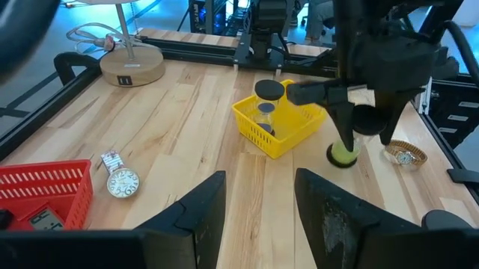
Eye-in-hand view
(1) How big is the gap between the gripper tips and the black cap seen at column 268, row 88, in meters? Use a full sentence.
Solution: From the fingertips, the distance to the black cap seen at column 268, row 88 comes to 0.278 meters.
